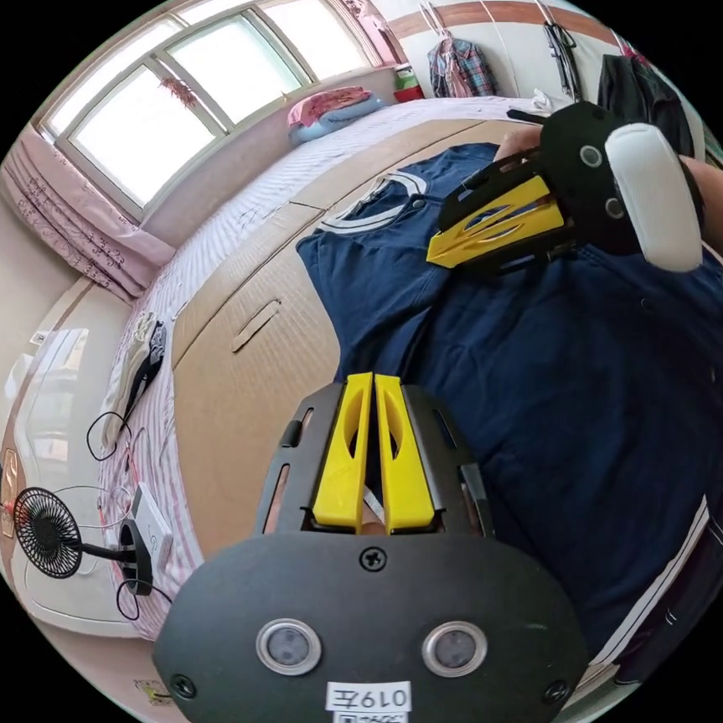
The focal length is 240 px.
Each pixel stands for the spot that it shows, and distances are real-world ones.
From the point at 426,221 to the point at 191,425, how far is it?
63.2 centimetres

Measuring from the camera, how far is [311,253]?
43.6 cm

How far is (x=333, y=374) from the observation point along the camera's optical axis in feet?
1.065

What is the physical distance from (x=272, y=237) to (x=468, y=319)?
2.200 ft

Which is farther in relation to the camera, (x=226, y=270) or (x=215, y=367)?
(x=226, y=270)

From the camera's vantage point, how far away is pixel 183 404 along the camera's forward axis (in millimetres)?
493

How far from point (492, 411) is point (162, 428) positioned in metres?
0.770

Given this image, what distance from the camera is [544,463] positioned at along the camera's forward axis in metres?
0.161

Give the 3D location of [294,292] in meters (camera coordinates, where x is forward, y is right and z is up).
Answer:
(0.461, -0.136, 0.141)

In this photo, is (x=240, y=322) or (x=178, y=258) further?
(x=178, y=258)

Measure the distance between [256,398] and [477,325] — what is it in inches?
13.70

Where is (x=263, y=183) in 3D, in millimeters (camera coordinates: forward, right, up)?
(1514, -796, 1454)

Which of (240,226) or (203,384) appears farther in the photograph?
(240,226)

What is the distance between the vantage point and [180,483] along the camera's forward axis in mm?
384

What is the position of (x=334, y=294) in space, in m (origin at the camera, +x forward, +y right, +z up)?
(0.372, -0.043, 0.108)

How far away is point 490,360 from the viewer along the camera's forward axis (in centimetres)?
23.0

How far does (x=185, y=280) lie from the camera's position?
1.128m

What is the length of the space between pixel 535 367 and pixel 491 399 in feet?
0.195

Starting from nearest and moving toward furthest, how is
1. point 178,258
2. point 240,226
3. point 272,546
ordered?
point 272,546 < point 240,226 < point 178,258

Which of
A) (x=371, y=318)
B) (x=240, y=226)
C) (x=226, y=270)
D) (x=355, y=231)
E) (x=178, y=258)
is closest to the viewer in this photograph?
(x=371, y=318)

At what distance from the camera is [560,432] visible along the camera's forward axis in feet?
0.542

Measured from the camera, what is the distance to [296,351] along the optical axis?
37.8cm

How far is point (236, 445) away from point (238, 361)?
17.5cm
